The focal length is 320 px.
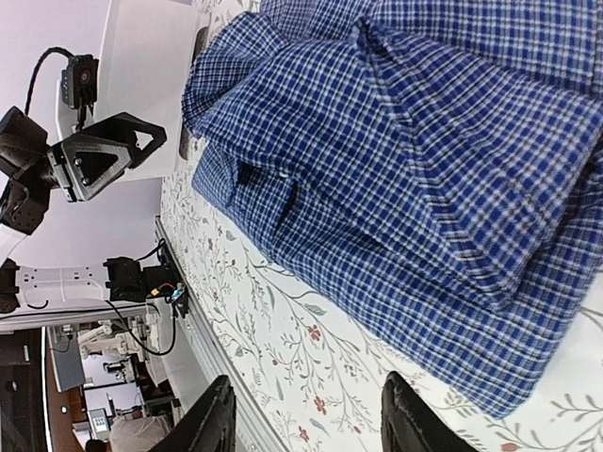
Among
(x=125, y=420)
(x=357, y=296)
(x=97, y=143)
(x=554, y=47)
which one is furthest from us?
(x=125, y=420)

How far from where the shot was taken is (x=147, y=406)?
2790mm

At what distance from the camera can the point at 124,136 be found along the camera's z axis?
0.998 ft

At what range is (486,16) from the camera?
0.109 meters

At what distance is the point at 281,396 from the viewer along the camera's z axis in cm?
32.0

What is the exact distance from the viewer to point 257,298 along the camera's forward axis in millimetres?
343

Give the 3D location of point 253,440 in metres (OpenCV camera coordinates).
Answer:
(-0.072, 0.315, 0.393)

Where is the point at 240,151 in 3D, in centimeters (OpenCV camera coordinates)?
(-3.2, -3.7, 15.8)

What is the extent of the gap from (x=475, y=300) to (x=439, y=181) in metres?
0.054

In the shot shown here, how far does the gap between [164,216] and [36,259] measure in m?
0.387

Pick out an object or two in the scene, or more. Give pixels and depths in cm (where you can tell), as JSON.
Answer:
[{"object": "tub", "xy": [151, 56], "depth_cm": 40.8}, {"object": "shirt", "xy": [406, 170]}]

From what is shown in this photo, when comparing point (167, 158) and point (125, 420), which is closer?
point (167, 158)

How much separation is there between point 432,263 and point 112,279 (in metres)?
0.597

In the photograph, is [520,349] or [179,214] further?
[179,214]

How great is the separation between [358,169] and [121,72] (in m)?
0.430

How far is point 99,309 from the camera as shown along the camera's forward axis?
2.582 feet

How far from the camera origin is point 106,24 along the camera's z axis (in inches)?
13.18

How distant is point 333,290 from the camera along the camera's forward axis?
0.167m
